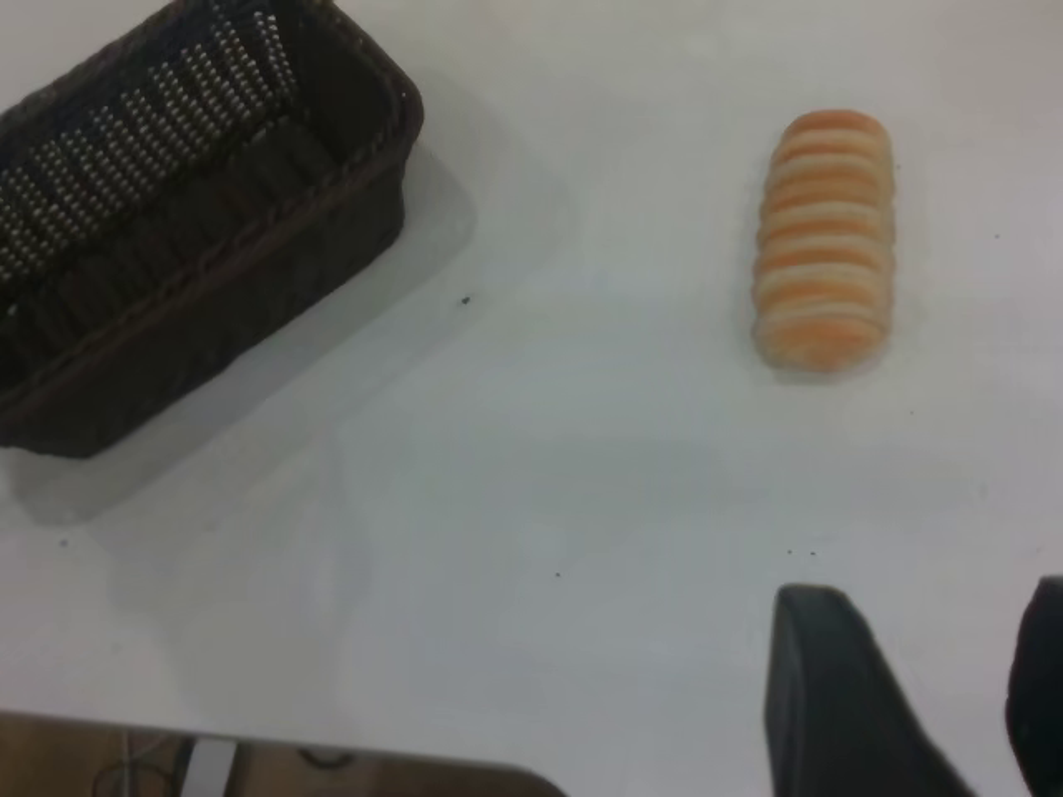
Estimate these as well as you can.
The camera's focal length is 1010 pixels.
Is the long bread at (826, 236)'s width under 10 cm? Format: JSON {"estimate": true}
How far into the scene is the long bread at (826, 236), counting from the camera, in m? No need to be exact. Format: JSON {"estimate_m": 0.48}
